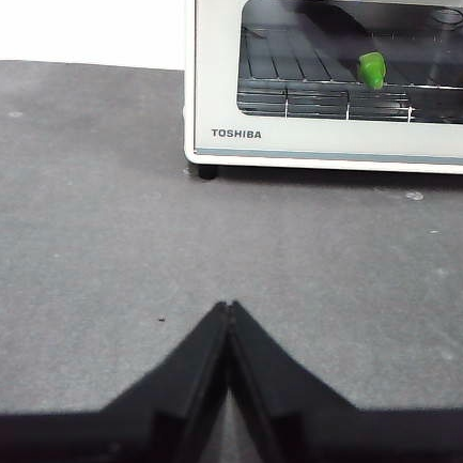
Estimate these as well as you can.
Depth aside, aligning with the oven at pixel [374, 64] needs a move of 4 inches right and 2 inches up.
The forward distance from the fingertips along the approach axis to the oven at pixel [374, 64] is 11 inches.
